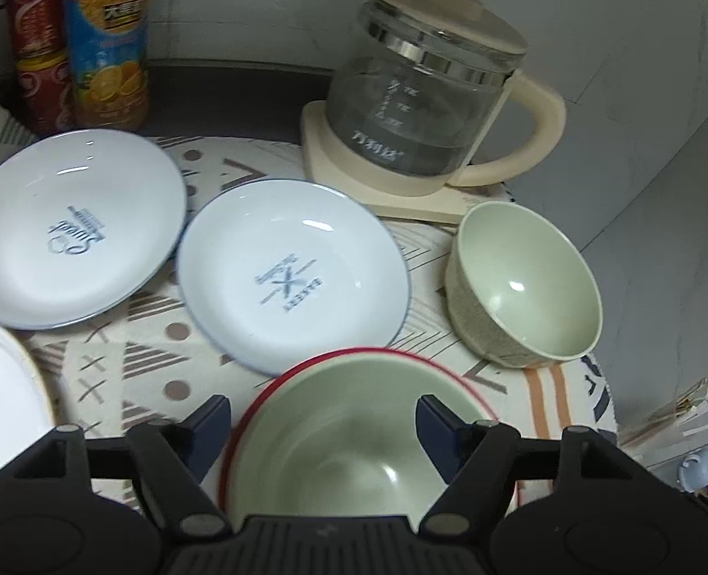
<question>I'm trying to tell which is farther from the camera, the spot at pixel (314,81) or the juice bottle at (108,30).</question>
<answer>The spot at pixel (314,81).</answer>
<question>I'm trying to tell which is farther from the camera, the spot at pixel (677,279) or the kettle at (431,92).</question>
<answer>The spot at pixel (677,279).</answer>
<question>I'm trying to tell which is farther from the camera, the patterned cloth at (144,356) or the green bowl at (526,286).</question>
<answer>The green bowl.</answer>
